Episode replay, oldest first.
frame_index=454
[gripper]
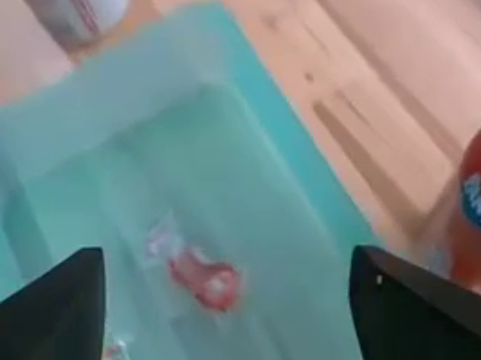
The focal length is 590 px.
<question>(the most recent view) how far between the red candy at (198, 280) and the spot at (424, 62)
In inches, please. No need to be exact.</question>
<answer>Around 7 inches.</answer>
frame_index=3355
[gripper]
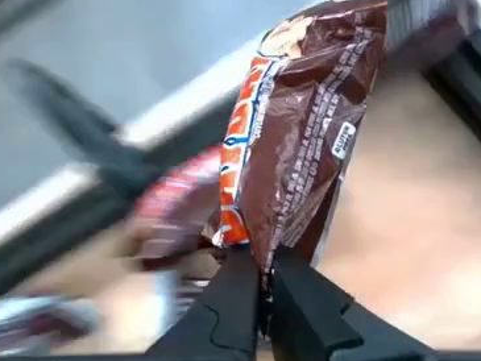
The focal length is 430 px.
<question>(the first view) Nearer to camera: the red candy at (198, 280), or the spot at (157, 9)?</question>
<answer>Looks like the red candy at (198, 280).</answer>
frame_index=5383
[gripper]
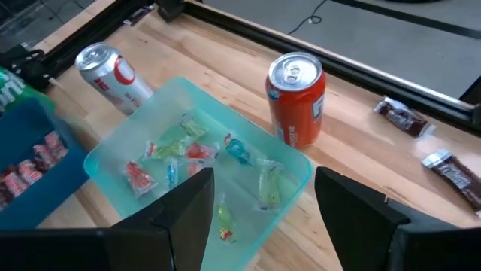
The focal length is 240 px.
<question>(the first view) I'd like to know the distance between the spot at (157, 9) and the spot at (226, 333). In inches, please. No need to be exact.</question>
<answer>approx 9 inches</answer>
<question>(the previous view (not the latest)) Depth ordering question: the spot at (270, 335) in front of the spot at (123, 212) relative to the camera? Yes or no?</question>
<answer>yes</answer>
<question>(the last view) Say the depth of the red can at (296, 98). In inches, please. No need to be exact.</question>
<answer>Estimated at 10 inches.</answer>
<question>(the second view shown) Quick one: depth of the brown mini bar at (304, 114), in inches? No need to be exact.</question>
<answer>It's about 4 inches away.</answer>
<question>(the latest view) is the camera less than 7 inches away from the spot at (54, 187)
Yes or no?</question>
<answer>no</answer>
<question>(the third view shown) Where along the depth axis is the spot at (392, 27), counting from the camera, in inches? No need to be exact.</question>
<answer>59 inches, roughly.</answer>
